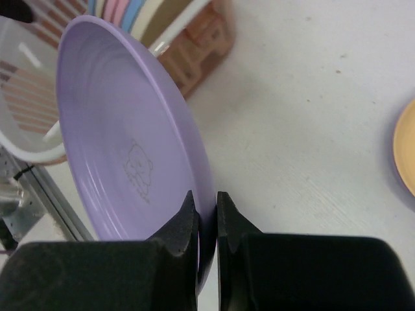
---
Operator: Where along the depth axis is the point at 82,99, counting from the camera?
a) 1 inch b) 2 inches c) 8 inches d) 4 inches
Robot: c
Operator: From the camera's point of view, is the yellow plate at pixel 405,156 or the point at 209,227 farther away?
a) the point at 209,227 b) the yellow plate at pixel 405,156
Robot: b
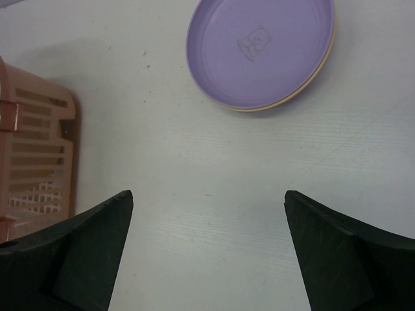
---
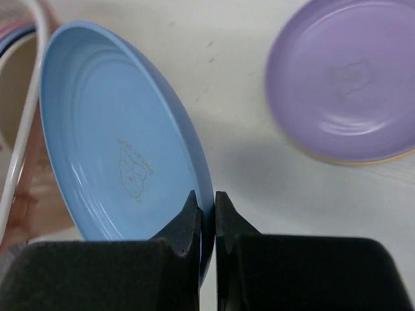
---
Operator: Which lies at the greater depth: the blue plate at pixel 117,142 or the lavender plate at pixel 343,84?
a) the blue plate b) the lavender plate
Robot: b
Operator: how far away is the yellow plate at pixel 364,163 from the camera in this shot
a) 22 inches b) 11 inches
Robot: b
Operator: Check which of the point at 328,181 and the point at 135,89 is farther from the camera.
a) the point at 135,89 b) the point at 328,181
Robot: b
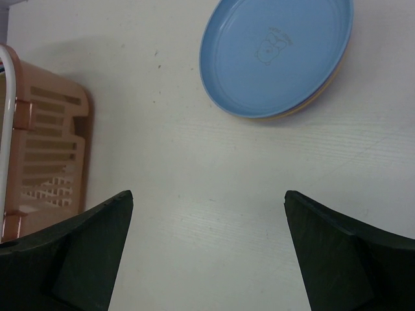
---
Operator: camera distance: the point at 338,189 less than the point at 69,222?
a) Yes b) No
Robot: b
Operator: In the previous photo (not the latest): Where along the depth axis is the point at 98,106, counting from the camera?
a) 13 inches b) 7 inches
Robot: b
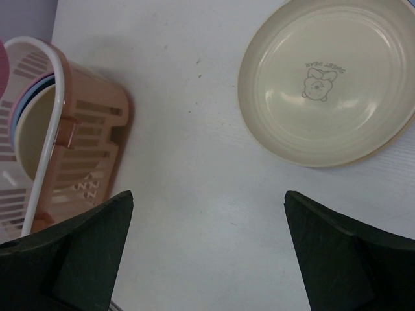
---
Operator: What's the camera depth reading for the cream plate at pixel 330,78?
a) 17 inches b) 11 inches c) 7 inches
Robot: b
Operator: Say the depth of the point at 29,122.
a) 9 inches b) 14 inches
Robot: b
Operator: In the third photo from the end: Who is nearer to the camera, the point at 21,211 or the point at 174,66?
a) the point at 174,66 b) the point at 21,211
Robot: b
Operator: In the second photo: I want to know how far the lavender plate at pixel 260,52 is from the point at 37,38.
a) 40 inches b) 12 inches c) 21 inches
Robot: c
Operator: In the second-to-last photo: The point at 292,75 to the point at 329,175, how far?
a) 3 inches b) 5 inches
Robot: b
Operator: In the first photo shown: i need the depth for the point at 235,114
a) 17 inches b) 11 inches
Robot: a
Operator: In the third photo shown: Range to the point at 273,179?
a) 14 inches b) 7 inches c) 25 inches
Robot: a
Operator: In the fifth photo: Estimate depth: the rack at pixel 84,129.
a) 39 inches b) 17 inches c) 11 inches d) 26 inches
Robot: b
